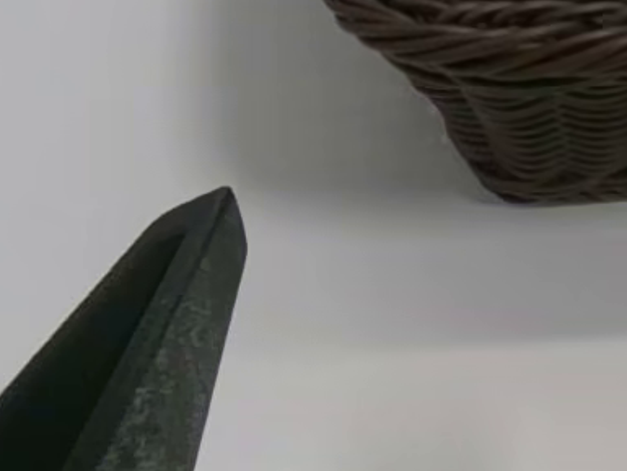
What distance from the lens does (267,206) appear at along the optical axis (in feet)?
1.093

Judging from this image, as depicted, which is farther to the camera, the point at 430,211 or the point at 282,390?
the point at 430,211

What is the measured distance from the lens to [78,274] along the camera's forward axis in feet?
1.080

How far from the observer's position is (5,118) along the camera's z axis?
37.3 centimetres

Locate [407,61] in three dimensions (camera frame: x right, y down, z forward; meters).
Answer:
(0.021, -0.038, 0.231)

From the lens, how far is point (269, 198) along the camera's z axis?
335mm

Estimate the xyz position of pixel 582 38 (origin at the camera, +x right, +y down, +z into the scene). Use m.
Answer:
(0.057, -0.042, 0.218)

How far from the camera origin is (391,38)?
0.229 m

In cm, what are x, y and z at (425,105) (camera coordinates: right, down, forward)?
(3.8, -4.3, 34.8)

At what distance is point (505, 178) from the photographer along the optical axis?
30.4 cm

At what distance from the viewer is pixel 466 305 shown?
299 millimetres

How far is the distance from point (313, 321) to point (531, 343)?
0.062 metres

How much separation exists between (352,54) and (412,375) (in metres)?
0.129

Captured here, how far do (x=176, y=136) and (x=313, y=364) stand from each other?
100mm

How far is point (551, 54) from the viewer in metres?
0.220

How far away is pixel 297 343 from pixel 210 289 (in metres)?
0.190

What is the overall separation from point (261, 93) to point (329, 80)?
23 millimetres

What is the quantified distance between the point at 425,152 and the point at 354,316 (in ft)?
0.210

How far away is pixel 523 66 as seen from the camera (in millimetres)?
222
